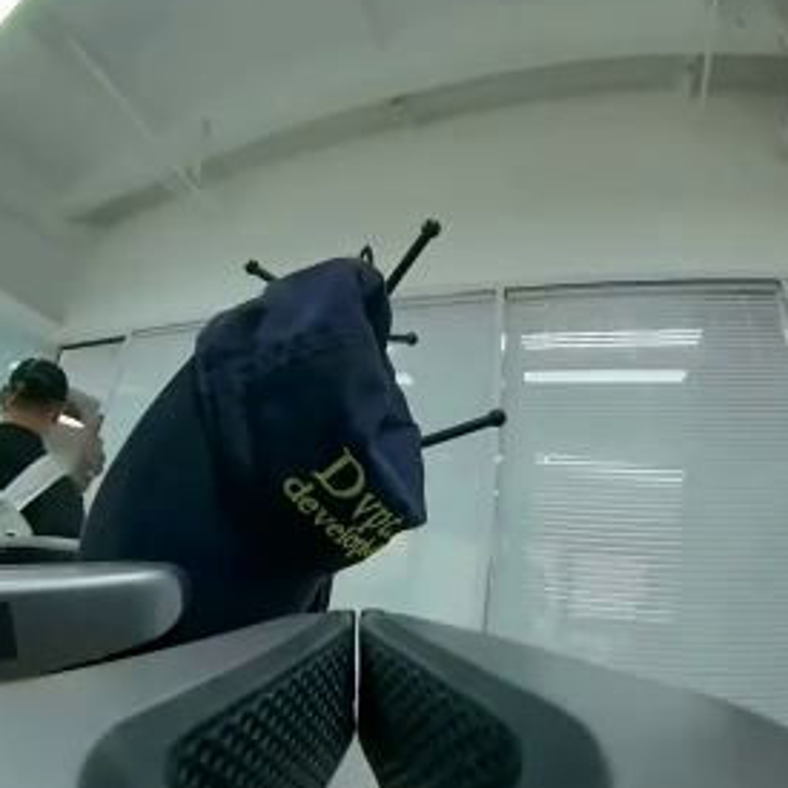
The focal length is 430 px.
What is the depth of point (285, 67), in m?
1.825
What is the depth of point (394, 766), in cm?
8.5
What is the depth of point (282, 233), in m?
2.124
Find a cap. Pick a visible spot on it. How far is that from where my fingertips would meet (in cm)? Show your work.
Where the fingertips would meet: at (336, 615), depth: about 10.7 cm
Cap: at (279, 445), depth: about 14.6 cm
Ahead = object depth - fingertip depth = 14.6 - 10.7 = 3.9 cm
Right of the fingertips: about -2.2 cm
Down from the fingertips: about -4.1 cm
Straight-line distance = sqrt(ahead^2 + right^2 + down^2) = sqrt(3.9^2 + (-2.2)^2 + (-4.1)^2) = 6.1 cm
